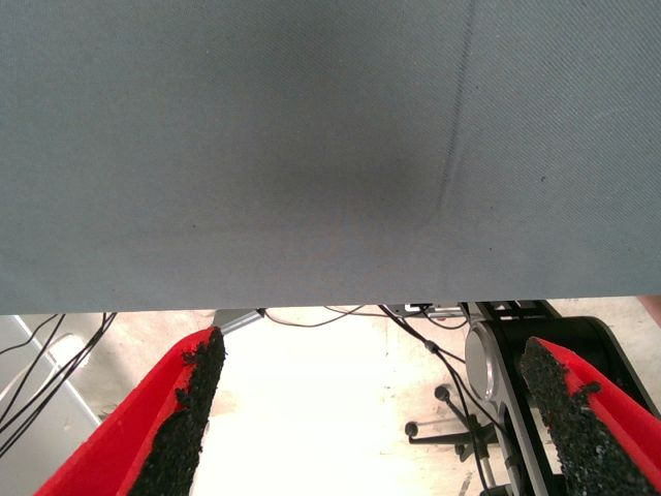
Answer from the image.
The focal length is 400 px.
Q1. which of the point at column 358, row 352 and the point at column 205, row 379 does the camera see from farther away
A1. the point at column 358, row 352

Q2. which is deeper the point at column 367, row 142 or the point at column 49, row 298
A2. the point at column 49, row 298

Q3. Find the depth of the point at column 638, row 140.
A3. around 18.1cm

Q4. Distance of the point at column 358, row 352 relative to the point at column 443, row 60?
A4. around 158.1cm

